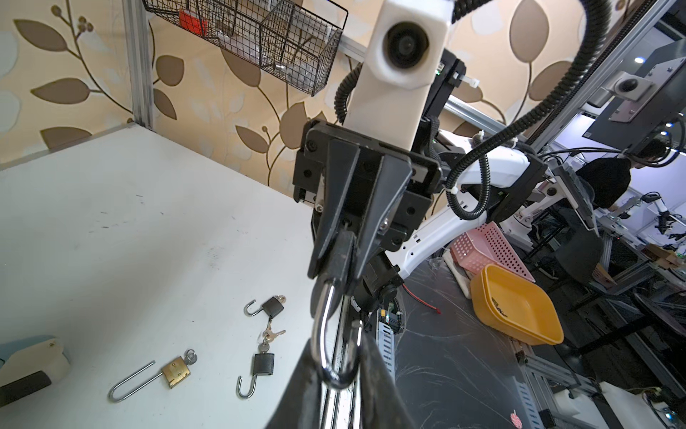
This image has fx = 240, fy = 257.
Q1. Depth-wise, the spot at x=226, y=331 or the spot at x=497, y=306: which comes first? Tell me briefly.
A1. Closer: the spot at x=226, y=331

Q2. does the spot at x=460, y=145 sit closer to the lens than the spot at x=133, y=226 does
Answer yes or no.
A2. yes

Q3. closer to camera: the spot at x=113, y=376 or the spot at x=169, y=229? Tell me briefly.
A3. Looks like the spot at x=113, y=376.

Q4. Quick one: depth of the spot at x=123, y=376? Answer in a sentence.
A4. It's about 32.3 cm away.

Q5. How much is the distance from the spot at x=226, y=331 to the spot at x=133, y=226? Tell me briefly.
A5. Roughly 28.2 cm in a straight line.

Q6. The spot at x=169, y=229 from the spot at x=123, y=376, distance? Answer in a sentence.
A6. It's about 25.8 cm.

